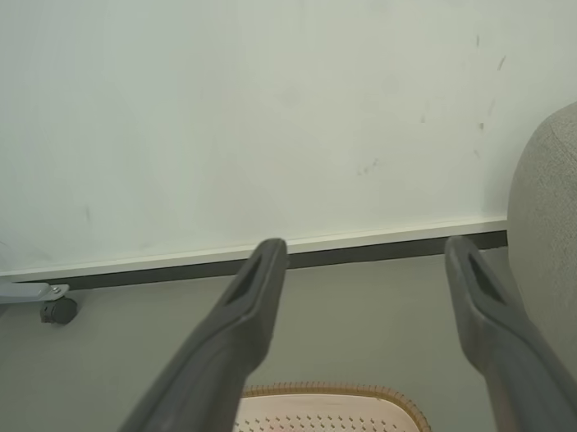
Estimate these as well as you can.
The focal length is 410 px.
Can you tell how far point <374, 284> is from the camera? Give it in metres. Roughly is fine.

0.72 metres.

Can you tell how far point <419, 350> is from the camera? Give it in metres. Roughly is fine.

0.58 metres.

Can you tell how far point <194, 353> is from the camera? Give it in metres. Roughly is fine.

0.08 metres.

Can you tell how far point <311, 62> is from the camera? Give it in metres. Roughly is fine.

0.60 metres.

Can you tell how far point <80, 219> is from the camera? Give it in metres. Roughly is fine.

0.89 metres.

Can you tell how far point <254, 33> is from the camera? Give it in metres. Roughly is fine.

0.60 metres.

